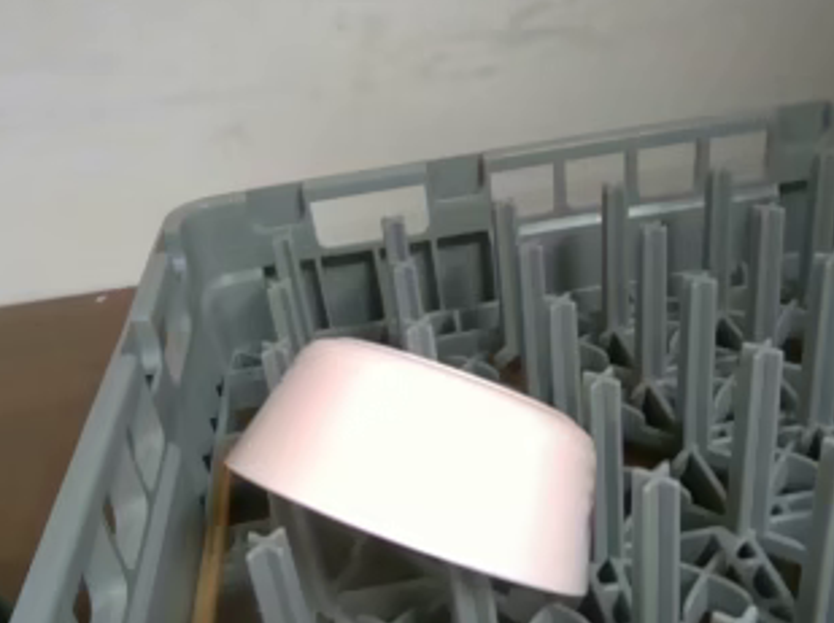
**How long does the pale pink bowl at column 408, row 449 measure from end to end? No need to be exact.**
I'd put the pale pink bowl at column 408, row 449 at 10 centimeters.

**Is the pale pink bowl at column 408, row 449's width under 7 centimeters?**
yes

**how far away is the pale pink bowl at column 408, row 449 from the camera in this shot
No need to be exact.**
It's 24 centimeters away.

